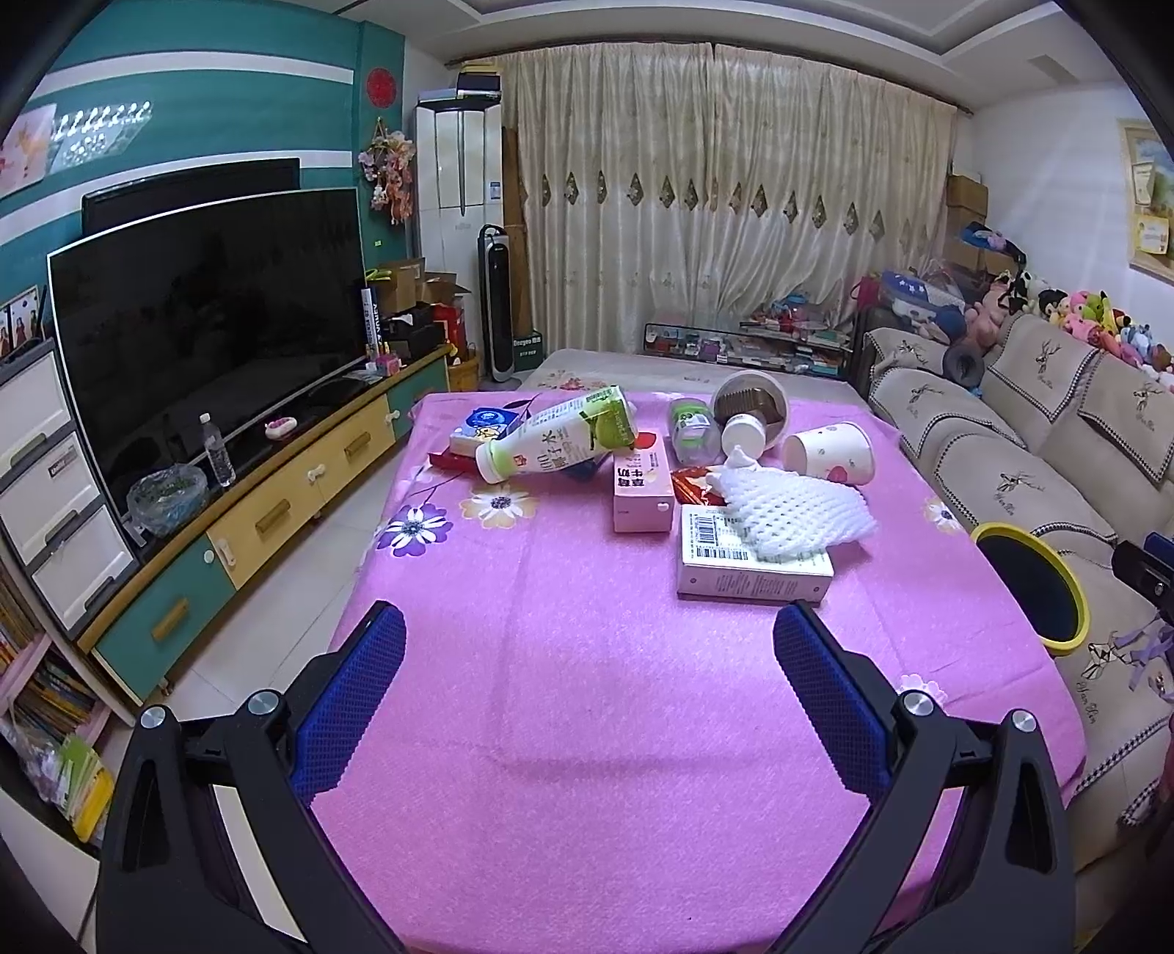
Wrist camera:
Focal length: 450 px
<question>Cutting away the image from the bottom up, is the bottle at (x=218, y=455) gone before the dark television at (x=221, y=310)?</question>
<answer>yes</answer>
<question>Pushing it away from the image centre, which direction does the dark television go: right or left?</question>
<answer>left</answer>
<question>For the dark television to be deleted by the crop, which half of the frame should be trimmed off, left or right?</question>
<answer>left</answer>
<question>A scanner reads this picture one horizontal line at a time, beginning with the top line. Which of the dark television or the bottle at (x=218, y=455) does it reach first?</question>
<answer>the dark television</answer>
